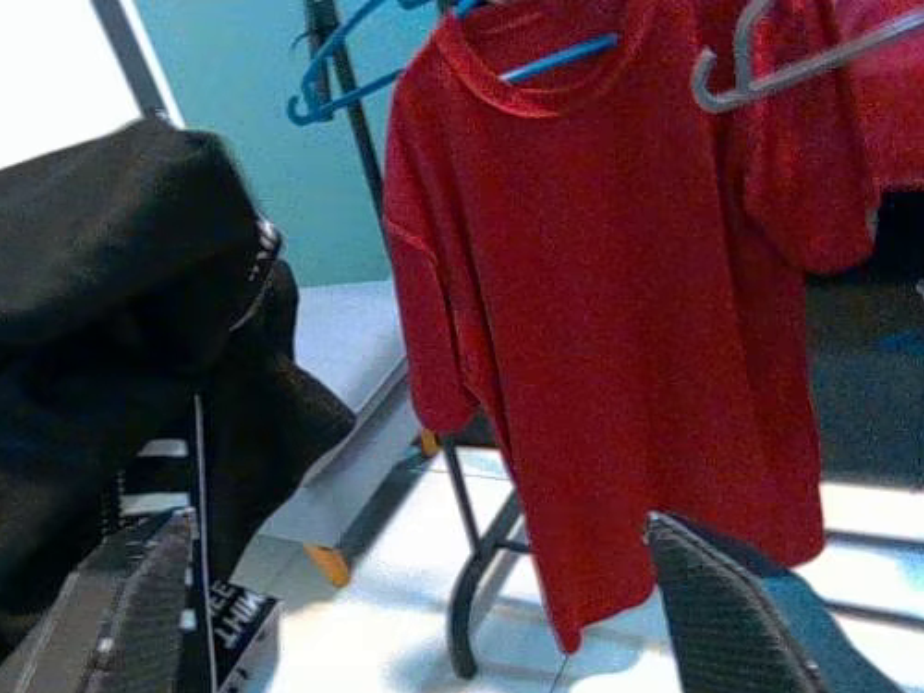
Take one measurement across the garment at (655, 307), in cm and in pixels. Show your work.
Actual span ≈ 35.2 cm
Endpoints: (409, 348), (801, 283)
Apparent span = √((801 − 409)² + (348 − 283)²) = 397 px
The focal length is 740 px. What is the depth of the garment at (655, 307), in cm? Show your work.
Depth = focal length × actual span ÷ apparent span = 740 × 35.2 ÷ 397 = 65.6 cm
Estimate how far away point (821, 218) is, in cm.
59.5
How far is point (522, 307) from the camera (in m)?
0.644
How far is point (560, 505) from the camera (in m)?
0.737
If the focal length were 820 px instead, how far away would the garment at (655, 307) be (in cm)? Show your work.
Depth = focal length × actual span ÷ apparent span = 820 × 35.2 ÷ 397 = 72.7 cm
